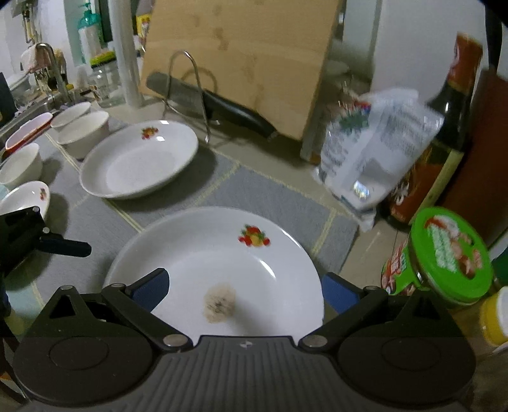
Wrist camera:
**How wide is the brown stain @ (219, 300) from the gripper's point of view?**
2.8 centimetres

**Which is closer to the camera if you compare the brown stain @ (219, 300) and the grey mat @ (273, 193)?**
the brown stain

